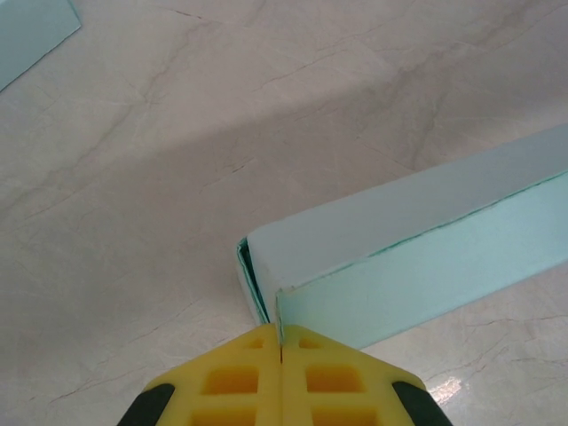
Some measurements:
8.1 cm forward along the gripper axis — would that still leave it short of the box at 34,26? Answer: Yep
The box at 34,26 — left of the gripper or not? Answer: Yep
Camera frame question: should the TCP go up or down to point at the box at 34,26? Answer: Up
